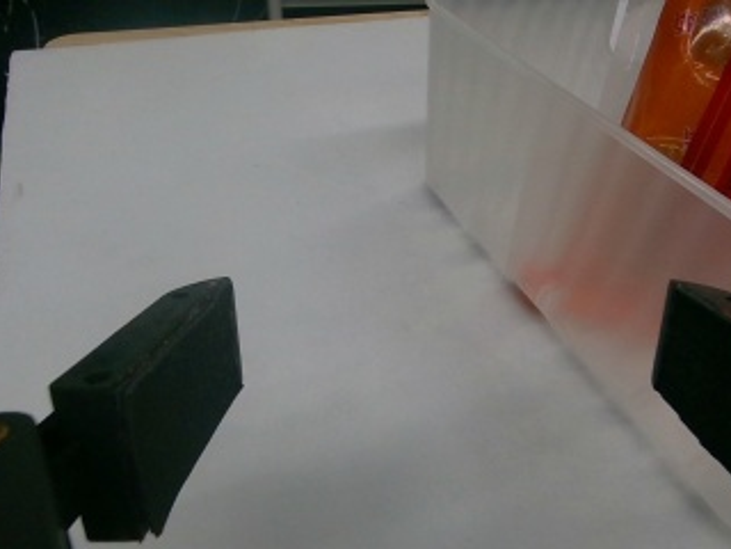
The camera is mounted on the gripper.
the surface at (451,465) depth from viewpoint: 16.2 cm.
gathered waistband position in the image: No gathered waistband in this image.
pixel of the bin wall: (556,229)
